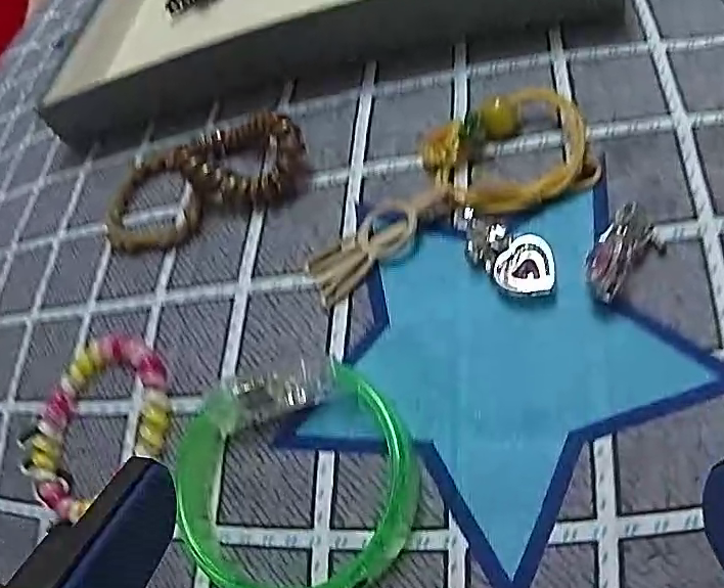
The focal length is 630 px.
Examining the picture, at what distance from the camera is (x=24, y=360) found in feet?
0.83

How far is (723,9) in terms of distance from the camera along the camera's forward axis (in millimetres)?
208

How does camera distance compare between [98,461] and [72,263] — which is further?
[72,263]

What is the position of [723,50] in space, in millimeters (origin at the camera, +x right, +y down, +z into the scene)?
(135, -94, 198)

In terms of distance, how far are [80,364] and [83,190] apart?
0.347ft

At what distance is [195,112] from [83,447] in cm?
16.1

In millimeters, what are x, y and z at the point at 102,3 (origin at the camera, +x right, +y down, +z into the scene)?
(-168, -179, 343)

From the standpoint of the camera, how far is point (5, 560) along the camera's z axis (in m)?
0.21

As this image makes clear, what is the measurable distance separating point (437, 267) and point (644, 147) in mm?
81

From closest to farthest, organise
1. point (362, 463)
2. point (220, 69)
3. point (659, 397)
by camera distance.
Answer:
point (659, 397), point (362, 463), point (220, 69)

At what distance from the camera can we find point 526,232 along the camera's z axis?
19.2 cm

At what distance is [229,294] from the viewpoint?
0.734 ft

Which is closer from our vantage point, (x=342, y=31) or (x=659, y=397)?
(x=659, y=397)

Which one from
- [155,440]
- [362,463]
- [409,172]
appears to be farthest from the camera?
[409,172]

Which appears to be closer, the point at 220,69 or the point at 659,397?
the point at 659,397

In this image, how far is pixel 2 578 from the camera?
0.665 feet

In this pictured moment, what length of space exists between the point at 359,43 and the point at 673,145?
134 millimetres

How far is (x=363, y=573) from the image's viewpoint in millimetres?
151

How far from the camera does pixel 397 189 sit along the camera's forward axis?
8.62 inches

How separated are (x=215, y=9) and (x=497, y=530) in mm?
308

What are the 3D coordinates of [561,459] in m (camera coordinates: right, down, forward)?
(0.052, 0.044, 0.156)

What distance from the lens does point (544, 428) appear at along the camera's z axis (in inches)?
6.36
